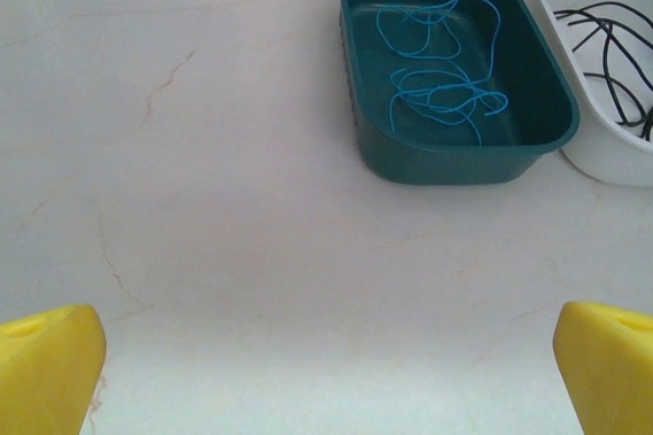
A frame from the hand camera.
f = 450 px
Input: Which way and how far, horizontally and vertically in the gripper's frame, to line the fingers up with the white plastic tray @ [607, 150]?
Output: The alignment correction needed for the white plastic tray @ [607, 150] in the gripper's own frame is 21.1 cm right and 6.8 cm down.
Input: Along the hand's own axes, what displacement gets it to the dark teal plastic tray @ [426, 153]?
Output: Go 6.5 cm right, 5.1 cm down and 19.6 cm forward.
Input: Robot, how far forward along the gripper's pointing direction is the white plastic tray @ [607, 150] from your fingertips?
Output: 23.6 cm ahead.
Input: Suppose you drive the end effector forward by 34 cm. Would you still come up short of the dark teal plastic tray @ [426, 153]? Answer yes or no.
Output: No.
